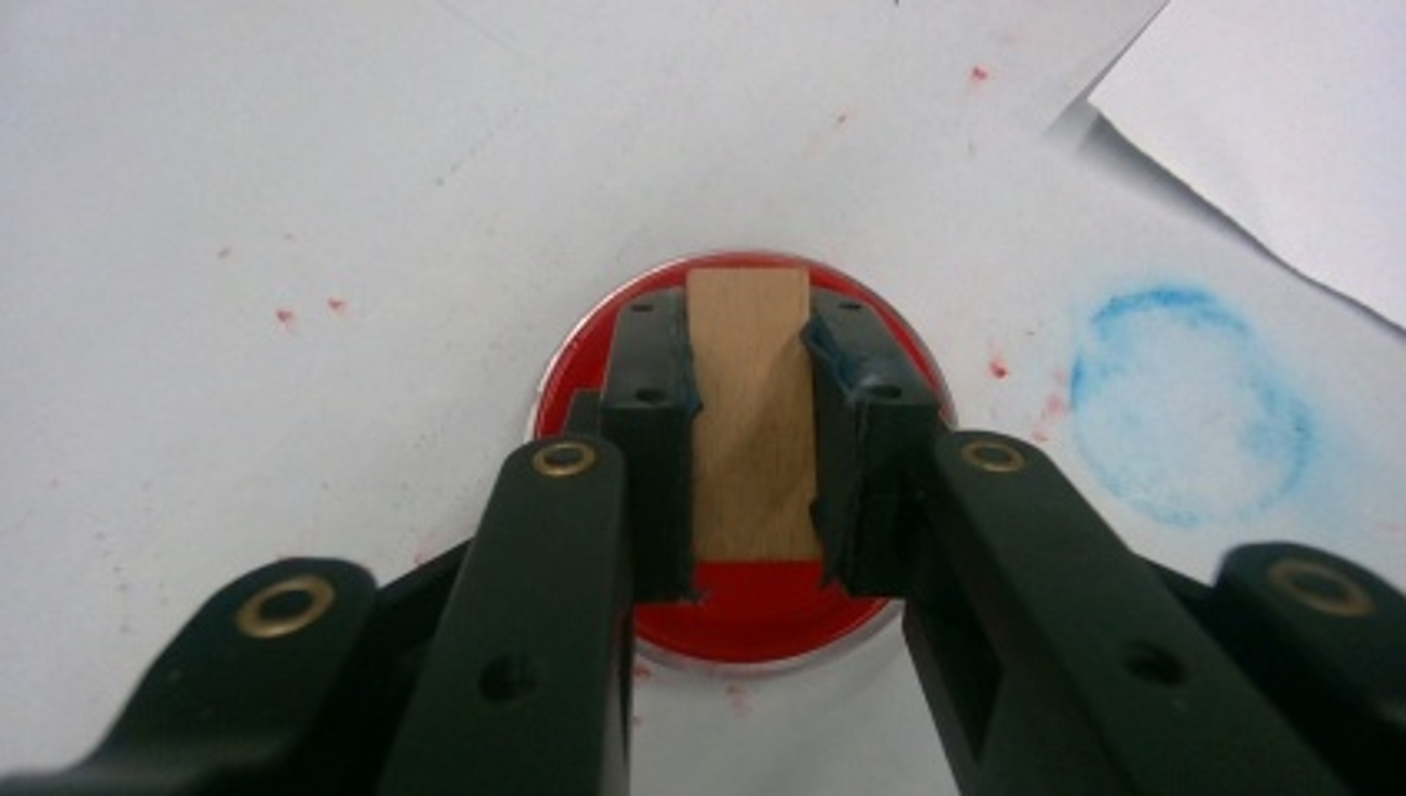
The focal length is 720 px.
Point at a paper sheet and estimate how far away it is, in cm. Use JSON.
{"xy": [1251, 94], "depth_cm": 15.9}
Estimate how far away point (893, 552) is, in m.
0.09
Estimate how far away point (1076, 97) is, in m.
0.16
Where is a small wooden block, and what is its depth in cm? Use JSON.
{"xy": [747, 303], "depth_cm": 9.8}
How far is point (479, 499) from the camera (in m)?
0.15
